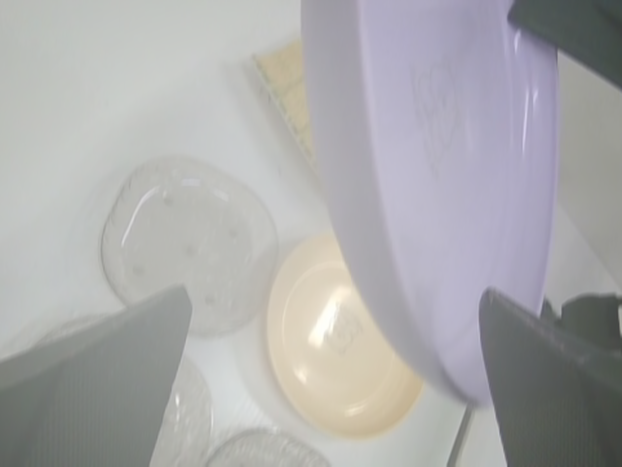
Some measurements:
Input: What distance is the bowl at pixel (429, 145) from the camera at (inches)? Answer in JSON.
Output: {"result_in": 6.8}
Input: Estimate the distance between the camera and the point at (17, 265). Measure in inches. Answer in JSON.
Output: {"result_in": 14.2}
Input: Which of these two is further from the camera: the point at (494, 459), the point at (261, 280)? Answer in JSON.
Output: {"result": "point at (494, 459)"}
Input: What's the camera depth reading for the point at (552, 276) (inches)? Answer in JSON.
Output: {"result_in": 29.5}
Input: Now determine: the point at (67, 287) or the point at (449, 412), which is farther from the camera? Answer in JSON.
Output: {"result": "point at (449, 412)"}
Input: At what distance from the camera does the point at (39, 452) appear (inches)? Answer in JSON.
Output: {"result_in": 3.2}
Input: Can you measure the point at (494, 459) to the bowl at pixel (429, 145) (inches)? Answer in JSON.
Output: {"result_in": 20.6}
